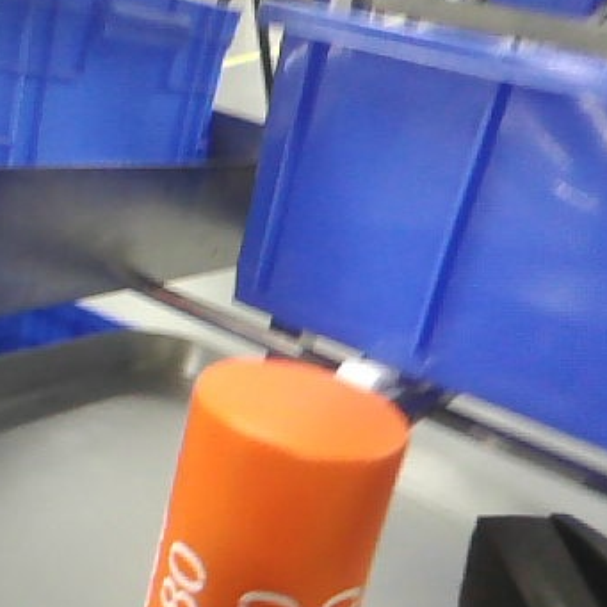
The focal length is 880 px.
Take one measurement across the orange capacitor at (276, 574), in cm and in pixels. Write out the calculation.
Actual size ≈ 4.5 cm
Endpoints: (161, 542), (360, 599)
Apparent size = √((360 - 161)² + (599 - 542)²) = 207 px
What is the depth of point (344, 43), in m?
0.458
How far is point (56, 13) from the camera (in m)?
0.648
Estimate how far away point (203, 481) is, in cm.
17.9
